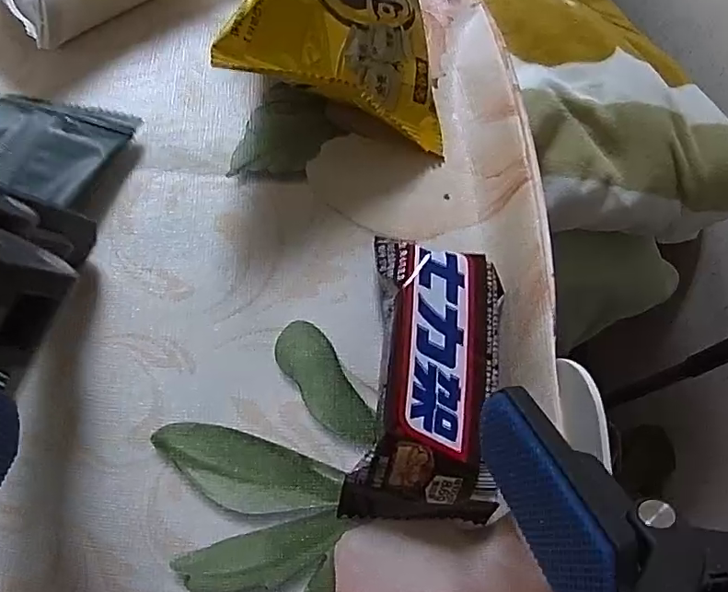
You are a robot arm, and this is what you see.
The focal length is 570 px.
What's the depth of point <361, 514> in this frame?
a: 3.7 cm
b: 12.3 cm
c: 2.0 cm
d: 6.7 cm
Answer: b
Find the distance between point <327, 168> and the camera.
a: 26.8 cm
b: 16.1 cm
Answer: b
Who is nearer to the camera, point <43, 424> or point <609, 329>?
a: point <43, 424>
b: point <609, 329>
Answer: a
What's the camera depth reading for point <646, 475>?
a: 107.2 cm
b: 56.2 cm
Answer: b
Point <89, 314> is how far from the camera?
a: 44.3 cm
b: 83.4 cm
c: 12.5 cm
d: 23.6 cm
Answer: c
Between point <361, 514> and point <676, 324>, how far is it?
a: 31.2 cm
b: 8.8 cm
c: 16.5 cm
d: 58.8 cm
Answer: d
